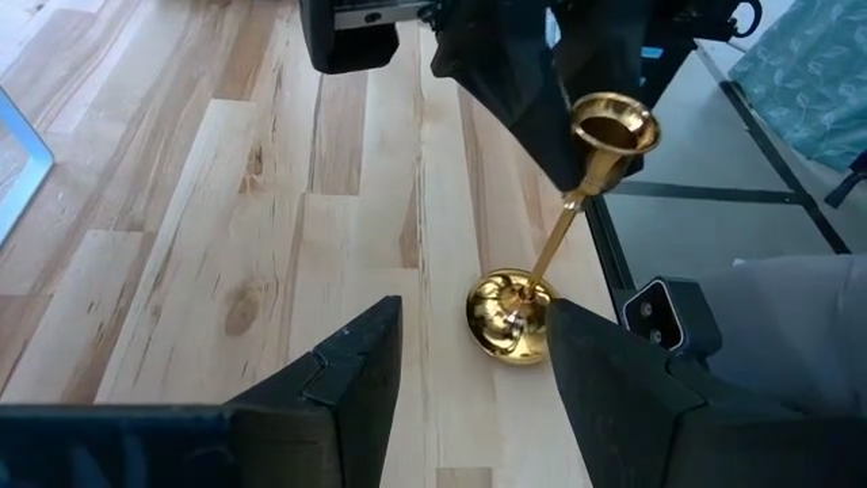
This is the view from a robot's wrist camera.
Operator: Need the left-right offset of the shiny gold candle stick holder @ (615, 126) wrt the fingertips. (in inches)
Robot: 2.3 inches to the right
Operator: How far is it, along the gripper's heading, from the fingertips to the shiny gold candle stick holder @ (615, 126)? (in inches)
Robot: about 3.0 inches
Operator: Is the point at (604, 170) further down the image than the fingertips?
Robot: no
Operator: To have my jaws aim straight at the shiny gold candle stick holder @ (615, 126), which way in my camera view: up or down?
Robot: up
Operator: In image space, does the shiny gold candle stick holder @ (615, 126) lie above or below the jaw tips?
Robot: above
